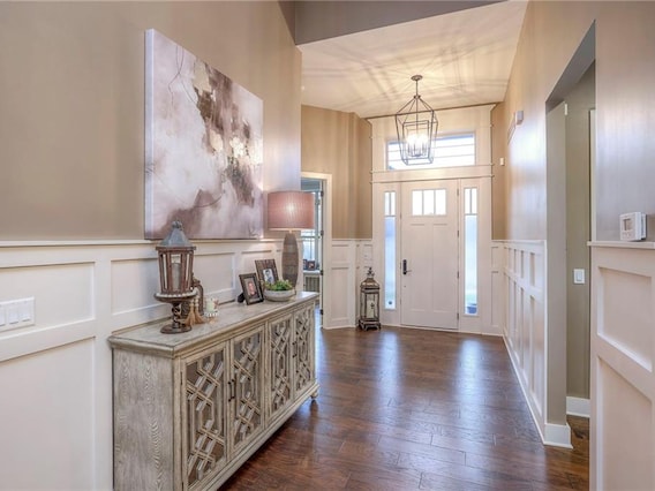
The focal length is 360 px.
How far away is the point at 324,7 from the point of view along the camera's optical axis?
346 centimetres

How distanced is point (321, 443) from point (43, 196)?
2092 millimetres

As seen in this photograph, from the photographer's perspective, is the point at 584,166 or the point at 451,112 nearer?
the point at 584,166

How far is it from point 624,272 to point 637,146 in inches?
16.9

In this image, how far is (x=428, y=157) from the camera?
4156 mm

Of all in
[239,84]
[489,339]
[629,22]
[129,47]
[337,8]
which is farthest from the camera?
[489,339]

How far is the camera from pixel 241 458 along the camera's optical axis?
2.00m

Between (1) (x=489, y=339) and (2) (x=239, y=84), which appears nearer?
(2) (x=239, y=84)

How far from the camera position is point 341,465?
2154 millimetres

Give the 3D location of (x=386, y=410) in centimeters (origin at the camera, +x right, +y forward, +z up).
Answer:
(46, 281, -129)

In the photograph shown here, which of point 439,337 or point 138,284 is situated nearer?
point 138,284

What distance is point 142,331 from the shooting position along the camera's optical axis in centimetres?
177

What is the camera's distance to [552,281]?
241 cm

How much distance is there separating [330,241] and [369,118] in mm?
2057

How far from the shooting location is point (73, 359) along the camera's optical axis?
5.05 ft

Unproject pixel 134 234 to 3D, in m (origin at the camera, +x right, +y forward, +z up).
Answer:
(-0.98, 1.82, 0.06)

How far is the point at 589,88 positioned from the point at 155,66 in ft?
10.0

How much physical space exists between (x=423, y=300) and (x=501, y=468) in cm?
340

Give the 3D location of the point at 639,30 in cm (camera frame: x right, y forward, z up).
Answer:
(104, 121, 71)

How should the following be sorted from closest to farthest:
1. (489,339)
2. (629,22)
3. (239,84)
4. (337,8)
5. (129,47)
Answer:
(629,22)
(129,47)
(239,84)
(337,8)
(489,339)

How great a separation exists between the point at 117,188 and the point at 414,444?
2.32 meters

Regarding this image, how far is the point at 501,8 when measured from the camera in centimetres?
300

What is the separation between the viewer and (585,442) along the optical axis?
2451 mm
